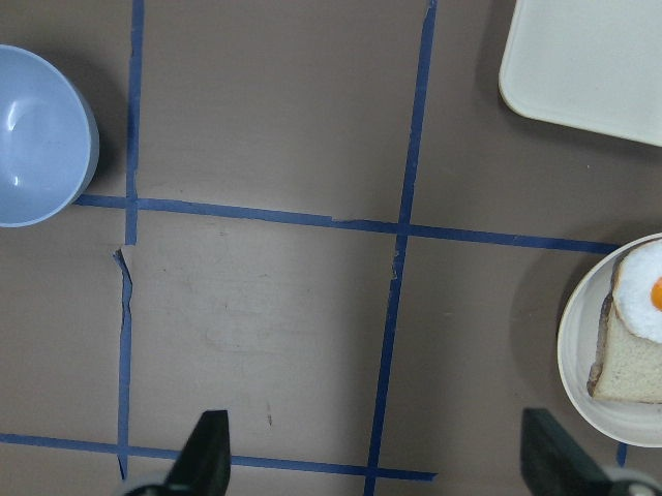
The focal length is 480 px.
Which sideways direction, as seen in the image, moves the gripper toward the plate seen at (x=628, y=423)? Right
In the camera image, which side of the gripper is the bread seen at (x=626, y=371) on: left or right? Right
